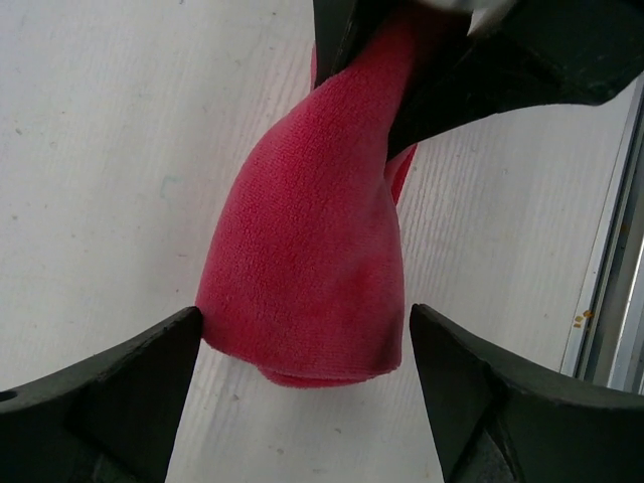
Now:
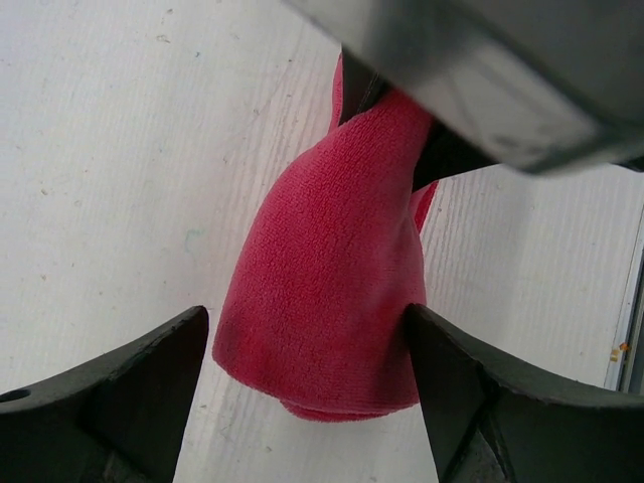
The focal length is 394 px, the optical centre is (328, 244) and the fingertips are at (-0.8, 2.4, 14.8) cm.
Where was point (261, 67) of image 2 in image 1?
[244, 19]
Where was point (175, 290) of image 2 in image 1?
[149, 235]
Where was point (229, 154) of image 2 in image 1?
[209, 103]
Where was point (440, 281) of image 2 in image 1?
[412, 238]
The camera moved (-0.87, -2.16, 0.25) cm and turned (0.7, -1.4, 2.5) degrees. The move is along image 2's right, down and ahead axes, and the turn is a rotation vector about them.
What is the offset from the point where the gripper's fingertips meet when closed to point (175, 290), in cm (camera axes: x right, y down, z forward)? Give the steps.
In image 1: (149, 235)
Lens distortion: small
With the camera's turn undone = (149, 235) rotated by (-0.7, 1.4, -2.5) degrees = (160, 247)
Parallax in y = 247 − 290 = -43 px
Pixels from centre = 247 − 244 = 3 px
Depth = (focal length × move down − pixels from centre × move ahead) / parallax = (394 × (-2.16) − 3 × 0.25) / (-43) = (-851.04 − 0.75) / (-43) = -851.79 / (-43) = 19.8 cm
Right of the camera = (x − centre x) × depth / focal length = (175 − 328) × 19.8 / 394 = -7.7 cm
Down from the camera = (y − centre y) × depth / focal length = (290 − 244) × 19.8 / 394 = 2.3 cm
Offset = (right, down, depth) − fingertips = (-7.7, 2.3, 19.8) − (-0.8, 2.4, 14.8) = (-6.9, -0.1, 5.0) cm
If I closed now, would that point be between the fingertips? no
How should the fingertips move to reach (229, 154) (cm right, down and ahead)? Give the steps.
In image 1: (209, 103)
Lens distortion: small
With the camera's turn undone = (209, 103) rotated by (-0.7, 1.4, -2.5) degrees = (214, 114)
Parallax in y = 114 − 154 = -40 px
Pixels from centre = 114 − 244 = -130 px
Depth = (focal length × move down − pixels from centre × move ahead) / parallax = (394 × (-2.16) − (-130) × 0.25) / (-40) = (-851.04 − (-32.5)) / (-40) = -818.54 / (-40) = 20.5 cm
Right of the camera = (x − centre x) × depth / focal length = (229 − 328) × 20.5 / 394 = -5.2 cm
Down from the camera = (y − centre y) × depth / focal length = (154 − 244) × 20.5 / 394 = -4.7 cm
Offset = (right, down, depth) − fingertips = (-5.2, -4.7, 20.5) − (-0.8, 2.4, 14.8) = (-4.4, -7.1, 5.7) cm
If I closed now, would that point be between the fingertips? no
